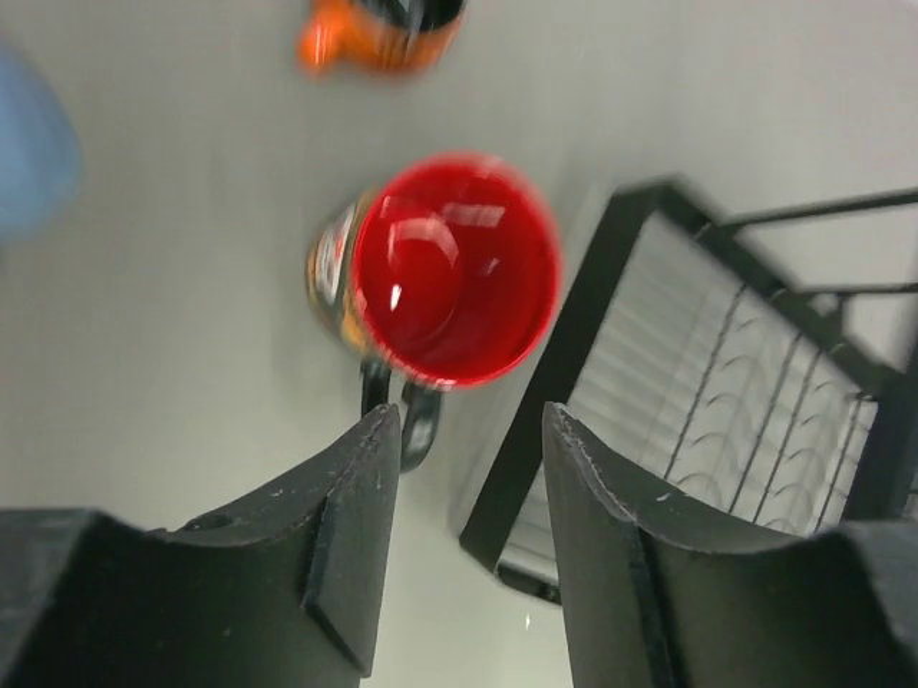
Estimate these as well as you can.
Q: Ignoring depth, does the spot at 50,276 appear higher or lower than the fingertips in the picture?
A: higher
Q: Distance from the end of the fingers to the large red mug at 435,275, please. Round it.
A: 0.18m
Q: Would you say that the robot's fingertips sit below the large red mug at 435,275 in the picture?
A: yes
